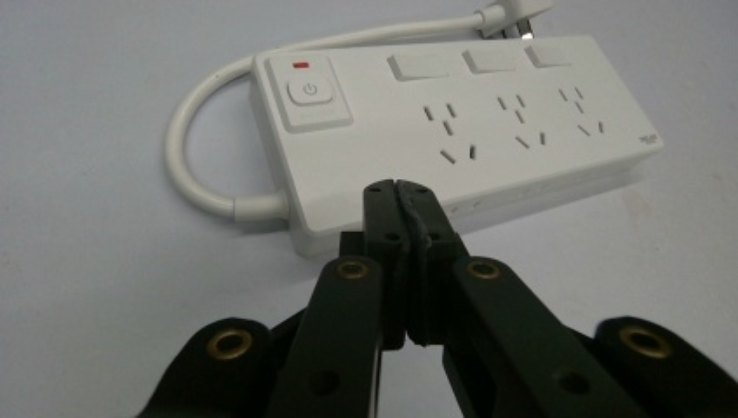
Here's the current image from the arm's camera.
<question>Roughly how far is pixel (268,293) from pixel (721,239) in the actual scene?
A: 27.0 centimetres B: 41.0 centimetres</question>
<answer>A</answer>
<question>How far off is pixel (721,239) from whoever took this picture?
A: 23.1 centimetres B: 46.0 centimetres</question>
<answer>A</answer>
<question>Pixel (630,267) vs pixel (268,293), which is nearer the lens?
A: pixel (630,267) B: pixel (268,293)</question>
<answer>B</answer>
<question>does pixel (7,121) exceed 30 centimetres in distance from the camera
A: No B: Yes</question>
<answer>A</answer>
